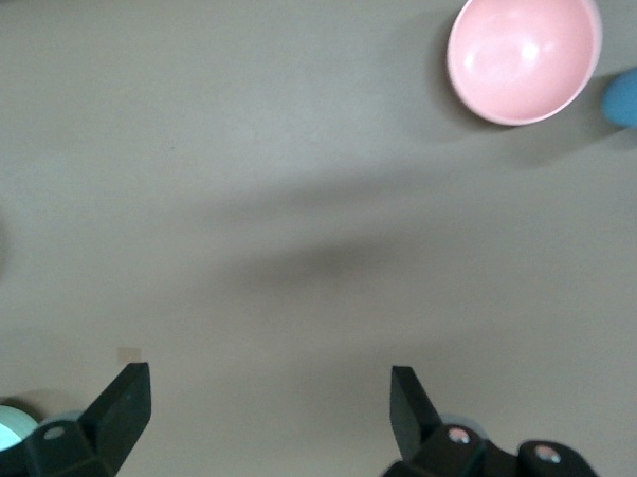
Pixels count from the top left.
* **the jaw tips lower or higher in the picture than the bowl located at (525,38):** lower
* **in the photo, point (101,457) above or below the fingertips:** below
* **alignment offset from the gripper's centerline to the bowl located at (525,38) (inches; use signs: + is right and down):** 9.4, -8.5
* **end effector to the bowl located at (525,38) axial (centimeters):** 26.8
